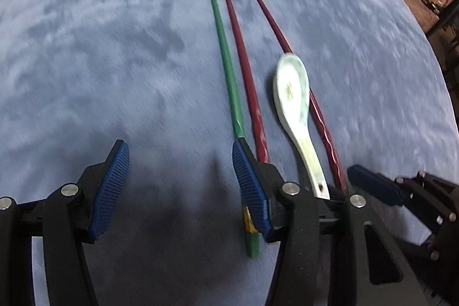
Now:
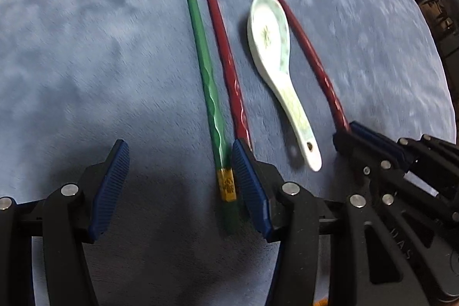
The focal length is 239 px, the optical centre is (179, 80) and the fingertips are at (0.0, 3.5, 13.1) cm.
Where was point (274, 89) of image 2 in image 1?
[293, 138]
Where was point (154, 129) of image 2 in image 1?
[193, 172]
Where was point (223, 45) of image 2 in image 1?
[252, 100]
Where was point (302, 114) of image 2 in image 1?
[316, 160]
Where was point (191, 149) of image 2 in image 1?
[223, 189]
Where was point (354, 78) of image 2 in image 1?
[364, 124]
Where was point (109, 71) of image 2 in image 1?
[155, 122]
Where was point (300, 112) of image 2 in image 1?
[314, 158]
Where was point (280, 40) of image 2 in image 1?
[301, 94]
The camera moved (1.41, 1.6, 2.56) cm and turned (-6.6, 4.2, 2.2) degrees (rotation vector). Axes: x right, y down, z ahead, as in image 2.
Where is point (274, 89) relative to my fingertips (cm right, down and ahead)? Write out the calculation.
Match in image 1: (293, 138)
Lens distortion: too large to triangulate
Depth ≈ 14.0 cm
Right of the camera ≈ 5.9 cm
Down from the camera ≈ 0.5 cm
Offset = (right, down, depth) - fingertips = (5.9, 0.5, 14.0) - (0.0, 3.5, 13.1) = (5.9, -3.0, 0.9) cm
Is that point where the fingertips would close? no
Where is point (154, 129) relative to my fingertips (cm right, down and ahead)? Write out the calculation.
Match in image 1: (193, 172)
Lens distortion: too large to triangulate
Depth ≈ 13.0 cm
Right of the camera = (x - centre x) * depth / focal length = (154 - 179) * 13.0 / 239 = -1.4 cm
Down from the camera = (y - centre y) * depth / focal length = (129 - 80) * 13.0 / 239 = 2.7 cm
Offset = (right, down, depth) - fingertips = (-1.4, 2.7, 13.0) - (0.0, 3.5, 13.1) = (-1.4, -0.8, -0.1) cm
Is that point where the fingertips would close? yes
